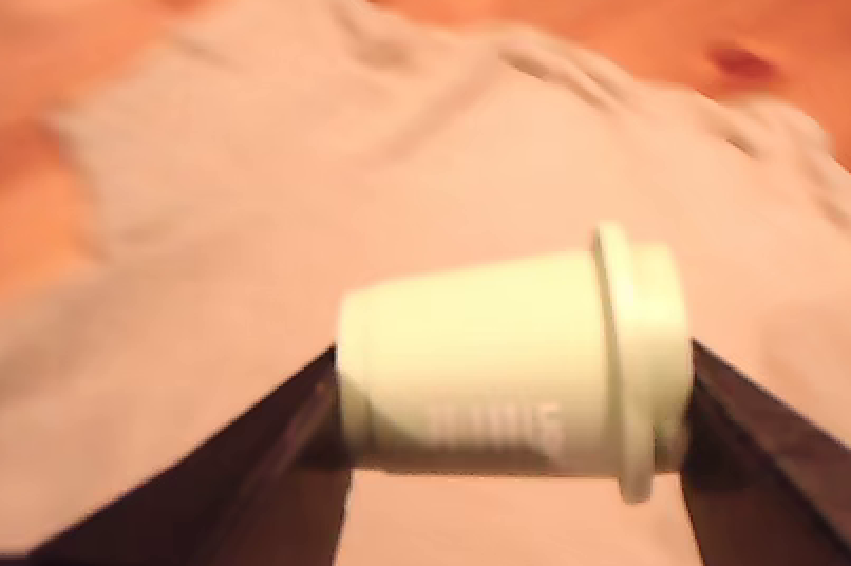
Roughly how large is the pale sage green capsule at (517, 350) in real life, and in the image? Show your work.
Real size: about 4.4 cm
Edges: (339, 329), (691, 371)
Size in the image = sqrt((691 - 339)^2 + (371 - 329)^2) = 354 px
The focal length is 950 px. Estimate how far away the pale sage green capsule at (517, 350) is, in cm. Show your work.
Distance = focal length * real size / size in the image = 950 * 4.4 / 354 = 11.8 cm
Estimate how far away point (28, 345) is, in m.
0.347
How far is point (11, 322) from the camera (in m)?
0.353
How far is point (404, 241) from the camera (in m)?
0.390
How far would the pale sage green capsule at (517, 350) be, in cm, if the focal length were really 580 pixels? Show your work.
Distance = focal length * real size / size in the image = 580 * 4.4 / 354 = 7.2 cm
